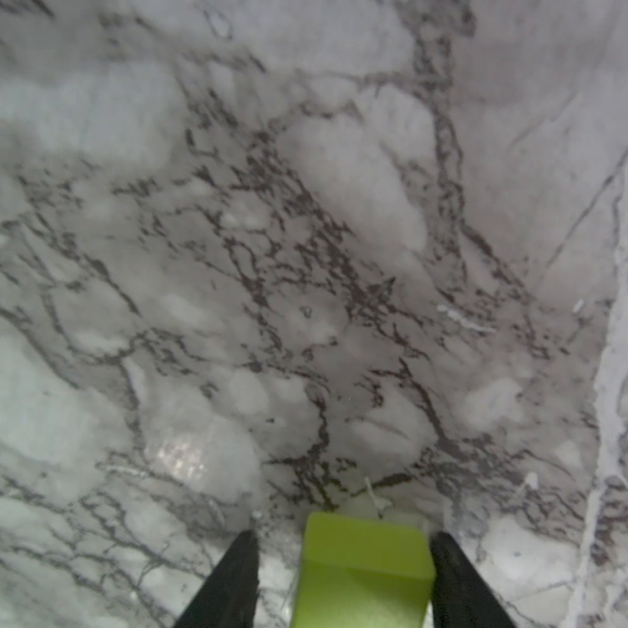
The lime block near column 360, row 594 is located 1.6 centimeters from the end effector's fingertips.
